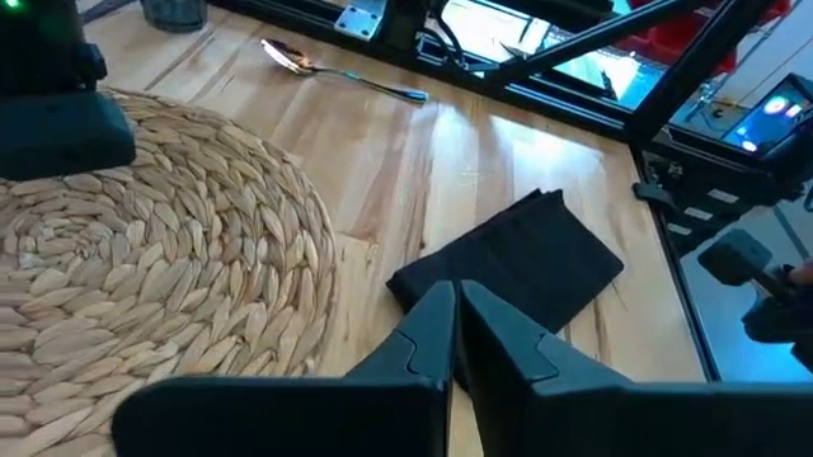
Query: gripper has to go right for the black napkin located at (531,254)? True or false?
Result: True.
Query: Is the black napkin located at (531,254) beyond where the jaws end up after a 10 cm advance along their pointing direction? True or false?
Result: True.
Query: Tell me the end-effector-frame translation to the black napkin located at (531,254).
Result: 10.4 cm to the right; 9.9 cm down; 26.4 cm forward.
